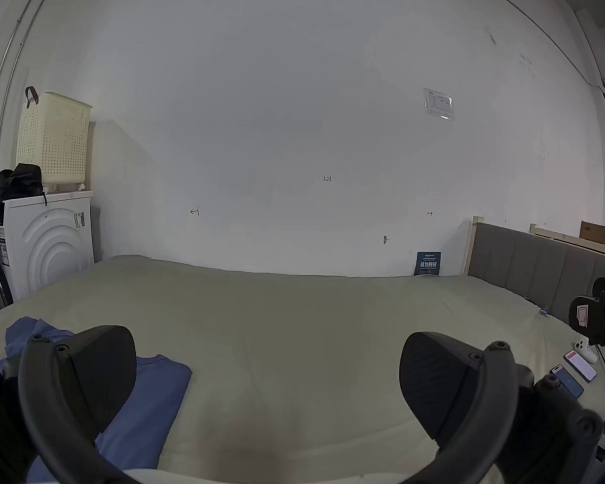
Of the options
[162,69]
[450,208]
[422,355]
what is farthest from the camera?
[450,208]

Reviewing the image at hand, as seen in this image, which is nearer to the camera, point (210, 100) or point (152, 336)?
point (152, 336)

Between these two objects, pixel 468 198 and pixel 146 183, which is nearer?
pixel 146 183

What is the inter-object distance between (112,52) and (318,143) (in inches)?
55.86

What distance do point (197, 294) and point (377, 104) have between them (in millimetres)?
1218

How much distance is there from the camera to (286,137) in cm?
104.4

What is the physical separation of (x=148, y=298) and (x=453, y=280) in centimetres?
140.8

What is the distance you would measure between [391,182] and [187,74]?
47.16 inches

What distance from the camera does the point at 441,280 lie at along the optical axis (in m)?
1.12

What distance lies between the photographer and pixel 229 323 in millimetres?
643

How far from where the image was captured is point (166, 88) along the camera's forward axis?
909 mm

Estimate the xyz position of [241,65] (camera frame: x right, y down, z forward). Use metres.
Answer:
(-0.278, -0.880, 0.931)

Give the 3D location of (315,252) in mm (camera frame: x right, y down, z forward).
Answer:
(65, 54, 1180)

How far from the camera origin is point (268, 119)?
1015mm

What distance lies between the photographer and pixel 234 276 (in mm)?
1016

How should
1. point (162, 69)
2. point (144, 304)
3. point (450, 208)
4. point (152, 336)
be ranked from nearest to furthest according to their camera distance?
point (152, 336) < point (144, 304) < point (162, 69) < point (450, 208)

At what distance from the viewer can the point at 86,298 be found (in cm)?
55.2

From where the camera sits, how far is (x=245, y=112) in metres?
0.99

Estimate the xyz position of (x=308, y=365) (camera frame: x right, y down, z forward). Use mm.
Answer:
(21, 287, 508)

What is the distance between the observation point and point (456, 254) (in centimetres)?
128.4

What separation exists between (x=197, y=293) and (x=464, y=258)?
1481 mm

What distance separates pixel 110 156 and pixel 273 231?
3.344ft
